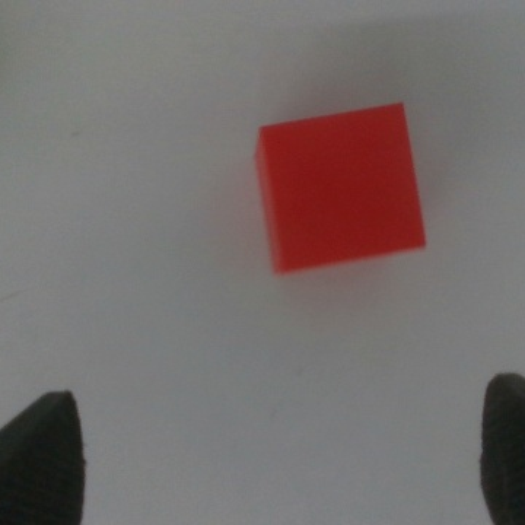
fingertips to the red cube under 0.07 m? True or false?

false

